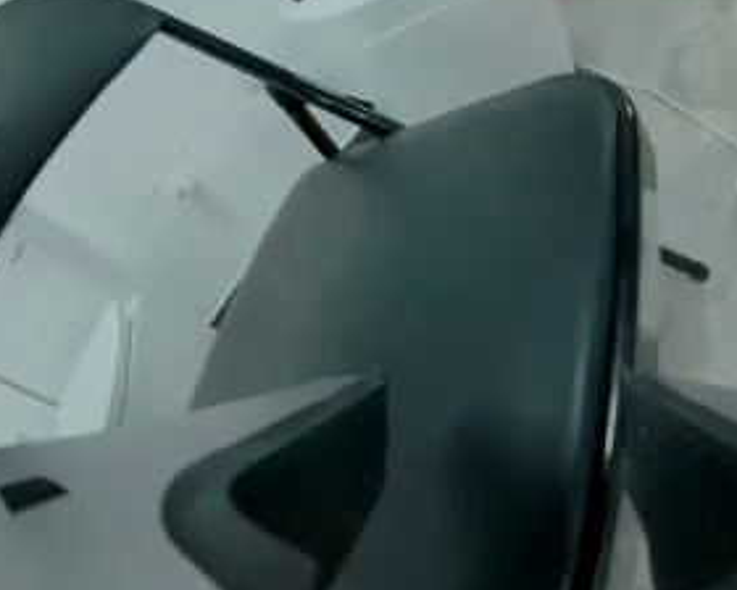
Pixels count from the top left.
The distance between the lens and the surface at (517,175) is 14.5 cm.
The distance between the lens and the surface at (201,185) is 118.1 cm.
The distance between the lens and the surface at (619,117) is 12.1 cm.
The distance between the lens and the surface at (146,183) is 111.9 cm.
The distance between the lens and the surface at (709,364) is 39.8 cm.
